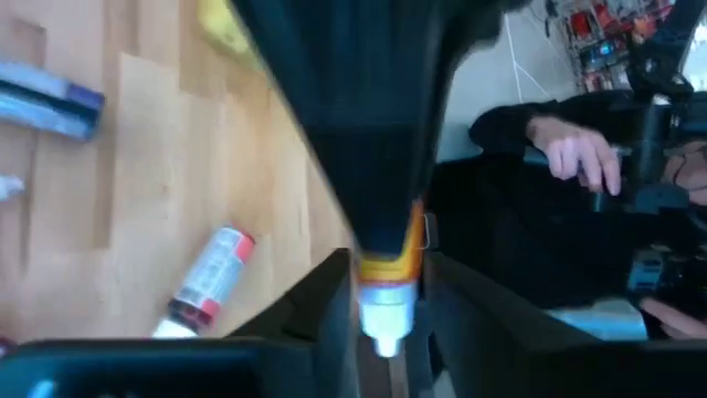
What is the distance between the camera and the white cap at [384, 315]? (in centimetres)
Around 10.1 cm
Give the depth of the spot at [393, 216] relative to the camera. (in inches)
Around 3.5 in
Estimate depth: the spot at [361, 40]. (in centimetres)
Around 7.3 cm
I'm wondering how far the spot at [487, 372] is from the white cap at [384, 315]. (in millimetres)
Around 37 mm
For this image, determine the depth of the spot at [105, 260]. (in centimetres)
Around 24.6 cm
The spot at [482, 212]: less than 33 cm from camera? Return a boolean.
False
